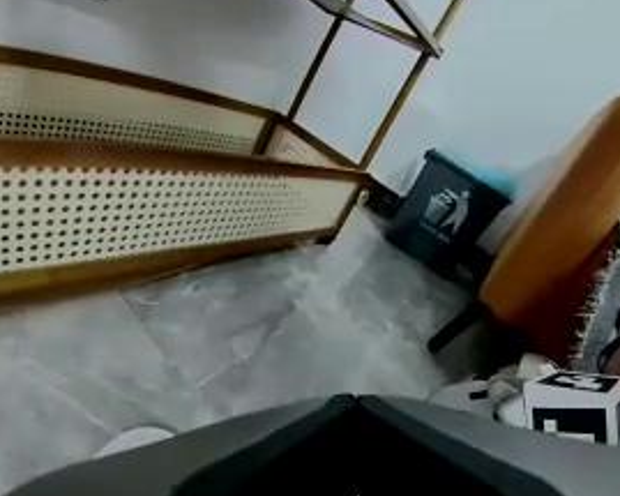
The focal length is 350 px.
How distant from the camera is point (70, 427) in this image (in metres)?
0.258

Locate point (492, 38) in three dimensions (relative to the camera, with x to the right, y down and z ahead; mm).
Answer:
(557, -661, 885)

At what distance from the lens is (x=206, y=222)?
1.404ft

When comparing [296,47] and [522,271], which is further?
[296,47]

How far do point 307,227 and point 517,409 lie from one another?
1.524 ft

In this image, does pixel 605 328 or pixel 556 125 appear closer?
pixel 605 328

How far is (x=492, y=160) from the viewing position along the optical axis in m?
0.974

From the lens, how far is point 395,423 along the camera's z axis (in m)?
0.087

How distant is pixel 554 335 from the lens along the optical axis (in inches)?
17.06

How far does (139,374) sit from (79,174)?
0.200m

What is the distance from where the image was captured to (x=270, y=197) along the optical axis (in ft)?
1.609

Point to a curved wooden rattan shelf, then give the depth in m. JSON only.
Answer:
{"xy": [134, 192], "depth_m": 0.326}

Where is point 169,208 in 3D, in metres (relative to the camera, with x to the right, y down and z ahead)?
(-0.154, -0.042, 0.373)

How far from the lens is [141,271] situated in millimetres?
400

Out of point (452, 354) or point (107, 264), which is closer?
point (107, 264)

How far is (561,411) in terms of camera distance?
0.177 meters

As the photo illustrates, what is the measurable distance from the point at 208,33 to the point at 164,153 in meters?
0.384

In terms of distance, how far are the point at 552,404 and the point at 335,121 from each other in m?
0.985
